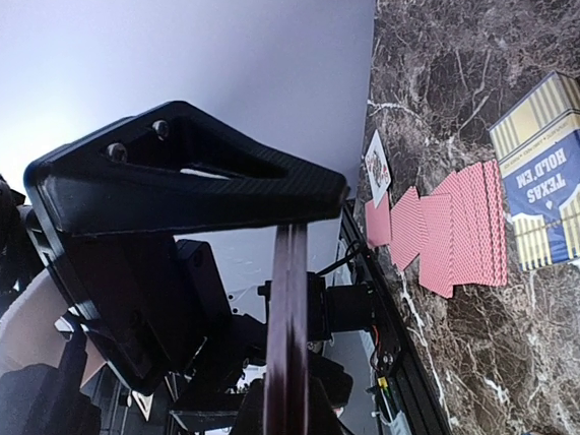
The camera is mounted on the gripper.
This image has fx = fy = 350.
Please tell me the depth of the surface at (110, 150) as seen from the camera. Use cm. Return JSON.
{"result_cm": 9.2}
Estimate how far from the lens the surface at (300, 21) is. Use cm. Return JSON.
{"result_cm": 43.7}
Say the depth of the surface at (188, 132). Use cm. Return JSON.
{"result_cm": 11.5}
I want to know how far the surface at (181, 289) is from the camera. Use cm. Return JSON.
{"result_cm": 14.9}
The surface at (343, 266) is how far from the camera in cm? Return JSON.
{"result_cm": 59.0}
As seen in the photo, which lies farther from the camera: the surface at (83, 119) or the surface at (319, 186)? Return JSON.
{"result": "surface at (83, 119)"}
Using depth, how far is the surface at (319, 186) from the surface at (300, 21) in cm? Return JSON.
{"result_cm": 43.9}
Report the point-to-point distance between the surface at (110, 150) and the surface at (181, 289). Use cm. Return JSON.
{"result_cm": 7.7}
